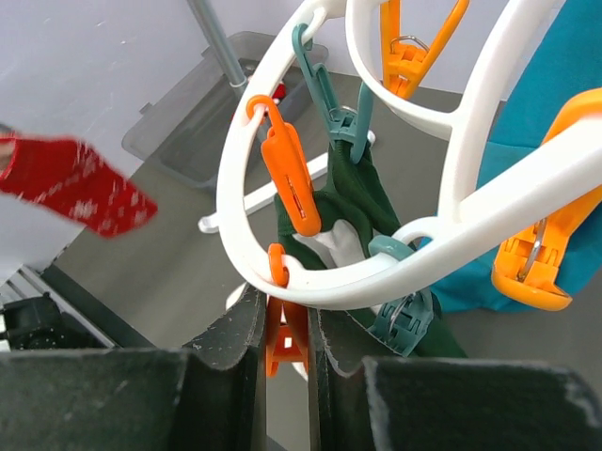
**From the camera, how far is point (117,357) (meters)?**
Approximately 0.035 m.

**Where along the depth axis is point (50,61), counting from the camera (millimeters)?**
Approximately 728 mm.

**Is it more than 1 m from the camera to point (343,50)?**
No.

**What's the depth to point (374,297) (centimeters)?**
Approximately 9.3 cm.

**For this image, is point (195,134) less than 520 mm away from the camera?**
No.

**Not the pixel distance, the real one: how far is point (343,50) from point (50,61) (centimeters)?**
Approximately 60.4 cm.

